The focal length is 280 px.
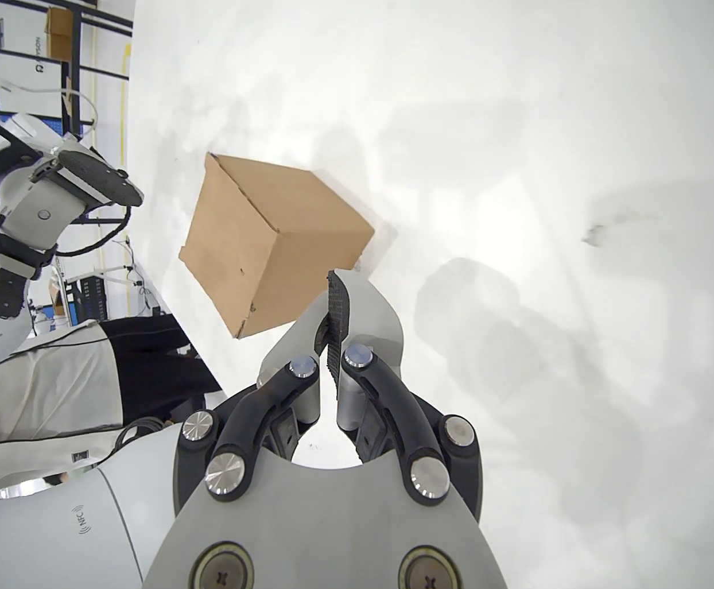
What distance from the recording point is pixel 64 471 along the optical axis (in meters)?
0.64

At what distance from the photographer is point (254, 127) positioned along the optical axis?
0.802ft

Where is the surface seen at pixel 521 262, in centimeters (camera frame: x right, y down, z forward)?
(8.0, -1.5, 13.7)

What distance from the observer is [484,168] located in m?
0.14

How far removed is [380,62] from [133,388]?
986 mm

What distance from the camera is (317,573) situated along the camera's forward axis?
0.05 meters

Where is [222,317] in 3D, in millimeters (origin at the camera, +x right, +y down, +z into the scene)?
(-87, 15, 171)

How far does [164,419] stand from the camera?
0.84 metres

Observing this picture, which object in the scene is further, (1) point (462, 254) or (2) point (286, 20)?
(2) point (286, 20)

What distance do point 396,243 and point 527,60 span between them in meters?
0.11

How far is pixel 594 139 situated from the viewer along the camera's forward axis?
0.11 metres

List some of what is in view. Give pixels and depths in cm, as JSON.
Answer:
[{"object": "carton", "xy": [274, 243], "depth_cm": 13.1}]

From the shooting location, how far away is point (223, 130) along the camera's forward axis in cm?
27.7

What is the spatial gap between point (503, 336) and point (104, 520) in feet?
1.64

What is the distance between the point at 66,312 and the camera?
215.9 cm

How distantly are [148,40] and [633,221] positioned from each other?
0.61 metres

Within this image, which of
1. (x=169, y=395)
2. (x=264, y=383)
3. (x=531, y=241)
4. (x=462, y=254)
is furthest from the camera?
(x=169, y=395)

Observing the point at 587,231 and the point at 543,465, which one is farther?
the point at 543,465
